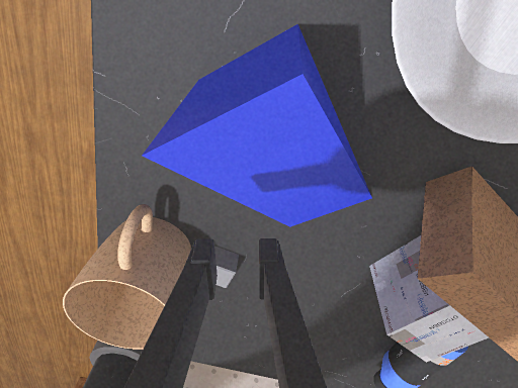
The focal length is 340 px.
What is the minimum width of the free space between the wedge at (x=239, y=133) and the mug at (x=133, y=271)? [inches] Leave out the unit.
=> 3.4
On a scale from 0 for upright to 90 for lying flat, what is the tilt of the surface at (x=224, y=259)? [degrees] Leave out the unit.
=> 0
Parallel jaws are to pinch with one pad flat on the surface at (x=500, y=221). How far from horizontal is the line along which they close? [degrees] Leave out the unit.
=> 24
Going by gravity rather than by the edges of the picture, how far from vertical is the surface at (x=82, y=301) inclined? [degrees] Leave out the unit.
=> 2
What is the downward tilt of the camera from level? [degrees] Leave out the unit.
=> 55
